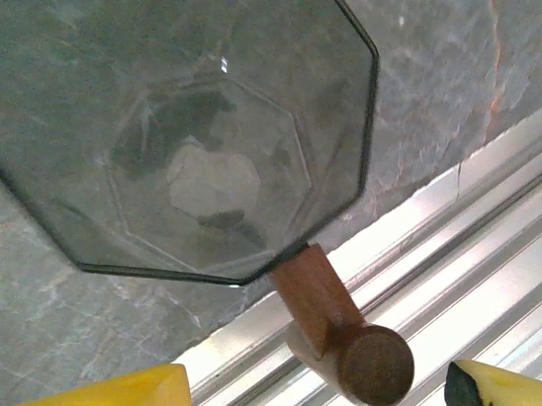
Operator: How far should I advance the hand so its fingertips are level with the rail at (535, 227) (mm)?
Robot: 119
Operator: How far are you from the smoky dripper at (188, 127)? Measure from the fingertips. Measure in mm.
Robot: 125
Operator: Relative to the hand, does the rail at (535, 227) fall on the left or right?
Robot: right
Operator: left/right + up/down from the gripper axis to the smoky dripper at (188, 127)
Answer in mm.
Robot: 57 left; 42 up
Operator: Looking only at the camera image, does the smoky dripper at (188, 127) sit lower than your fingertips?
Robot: no
